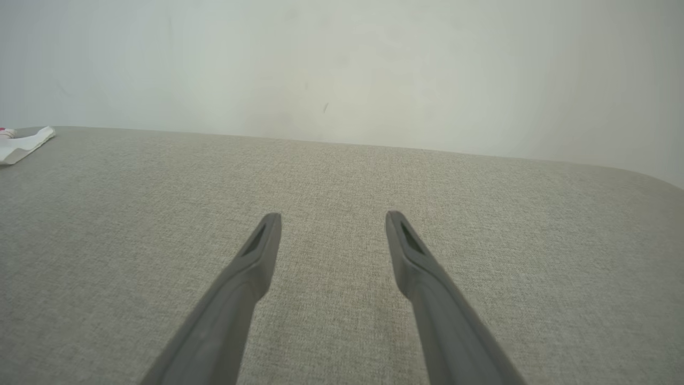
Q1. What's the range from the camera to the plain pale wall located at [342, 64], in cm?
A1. 41.7

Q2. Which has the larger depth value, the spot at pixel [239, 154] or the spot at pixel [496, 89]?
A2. spot at pixel [496, 89]

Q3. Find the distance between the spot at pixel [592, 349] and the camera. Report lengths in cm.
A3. 12.6

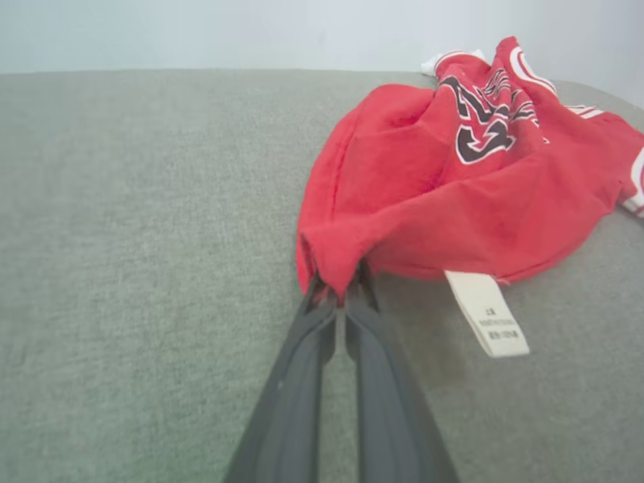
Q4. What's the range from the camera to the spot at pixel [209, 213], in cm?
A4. 17.2

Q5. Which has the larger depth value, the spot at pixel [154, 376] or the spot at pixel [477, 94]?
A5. spot at pixel [477, 94]

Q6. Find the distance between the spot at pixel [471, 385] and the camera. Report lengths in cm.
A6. 12.9

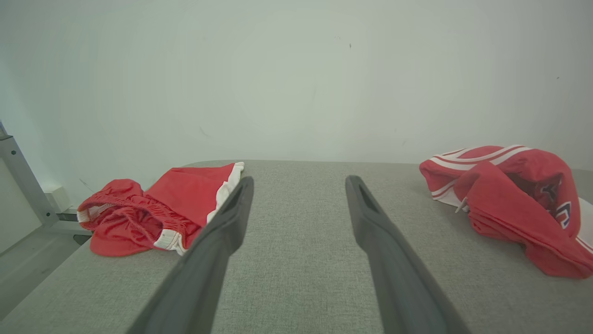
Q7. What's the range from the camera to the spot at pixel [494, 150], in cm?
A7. 28.2

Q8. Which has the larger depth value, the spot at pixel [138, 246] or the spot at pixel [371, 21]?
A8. spot at pixel [371, 21]

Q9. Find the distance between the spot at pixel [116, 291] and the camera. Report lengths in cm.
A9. 22.3

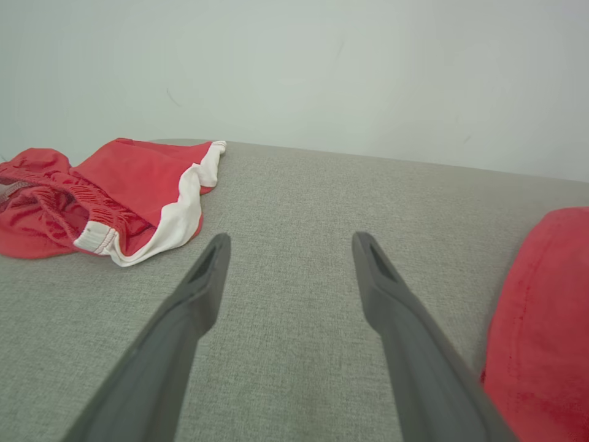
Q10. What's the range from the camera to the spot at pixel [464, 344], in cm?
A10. 18.3

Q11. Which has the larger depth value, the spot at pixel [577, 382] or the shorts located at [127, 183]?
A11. shorts located at [127, 183]

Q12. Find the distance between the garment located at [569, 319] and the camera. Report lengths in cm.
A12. 18.0

